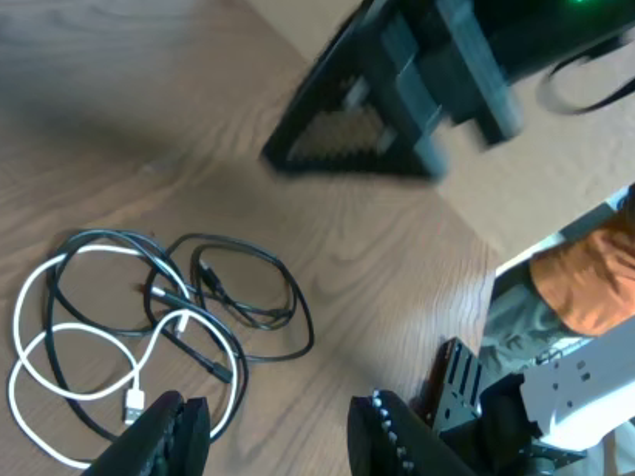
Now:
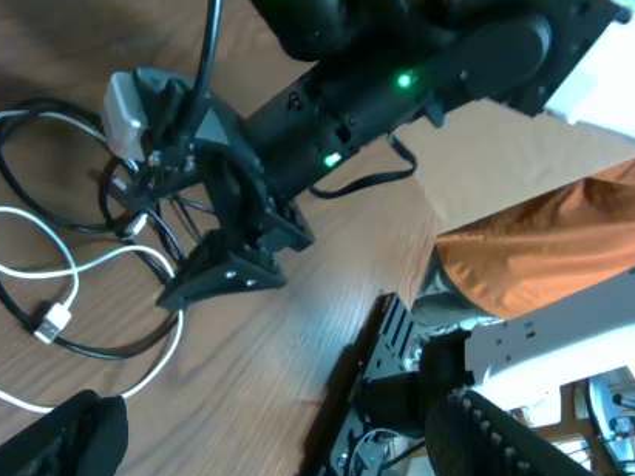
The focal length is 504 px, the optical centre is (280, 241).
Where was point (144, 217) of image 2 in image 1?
[186, 313]
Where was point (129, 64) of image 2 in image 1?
[156, 179]
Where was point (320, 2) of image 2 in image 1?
moved
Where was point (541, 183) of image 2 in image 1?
[591, 195]
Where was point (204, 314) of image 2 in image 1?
[256, 393]
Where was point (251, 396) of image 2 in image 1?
[316, 466]
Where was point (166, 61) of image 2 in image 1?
[190, 168]
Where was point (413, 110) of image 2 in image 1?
moved
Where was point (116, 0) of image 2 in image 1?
[141, 128]
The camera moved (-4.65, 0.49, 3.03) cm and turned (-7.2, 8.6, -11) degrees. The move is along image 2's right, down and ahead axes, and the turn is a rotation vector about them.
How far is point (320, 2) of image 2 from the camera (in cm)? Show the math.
Same point in image 1: it moved, so can't triangulate
Estimated depth ≈ 24.2 cm
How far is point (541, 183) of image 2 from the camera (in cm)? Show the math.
Same point in image 1: (591, 195)
Lens distortion: small
Without the rotation = (591, 195) rotated by (7.2, -8.6, 11) degrees = (507, 186)
Shift in x = 507 - 541 = -34 px
Pixels from centre = 507 - 280 = 227 px
Depth = (focal length × move right - pixels from centre × move ahead) / shift = (504 × (-4.65) - 227 × 3.03) / (-34) = (-2343.6 - 687.81) / (-34) = -3031.41 / (-34) = 89.2 cm
